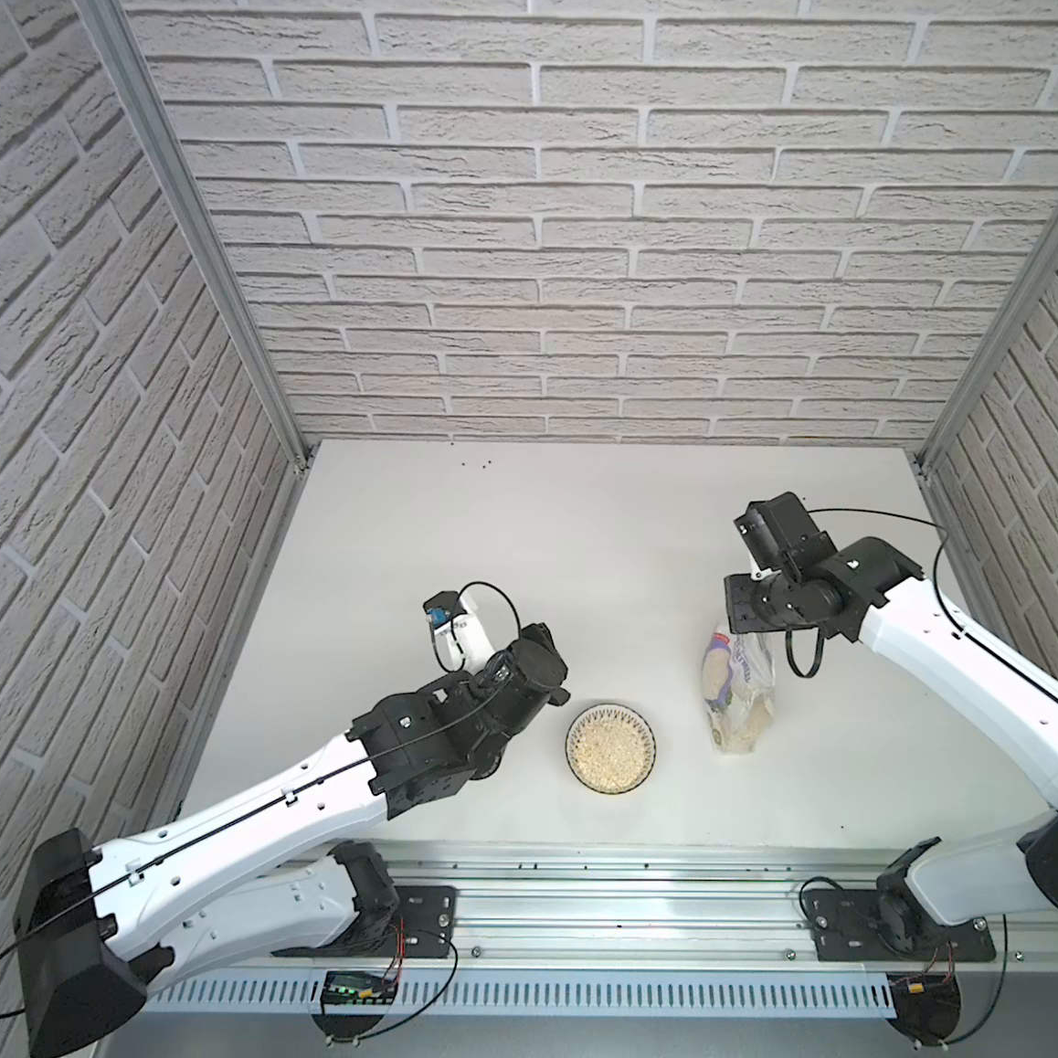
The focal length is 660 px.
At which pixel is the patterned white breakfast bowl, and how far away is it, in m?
(610, 747), 0.827 m
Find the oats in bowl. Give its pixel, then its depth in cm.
(610, 750), 82.7 cm
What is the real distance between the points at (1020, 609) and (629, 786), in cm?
67.6
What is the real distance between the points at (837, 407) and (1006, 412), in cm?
25.7
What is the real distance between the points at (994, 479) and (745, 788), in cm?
66.4
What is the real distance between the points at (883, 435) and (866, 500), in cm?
15.2
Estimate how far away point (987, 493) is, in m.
1.101
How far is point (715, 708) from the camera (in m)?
0.868
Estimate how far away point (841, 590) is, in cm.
54.9
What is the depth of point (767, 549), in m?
0.638
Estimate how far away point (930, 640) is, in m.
0.503
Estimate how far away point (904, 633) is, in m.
0.515
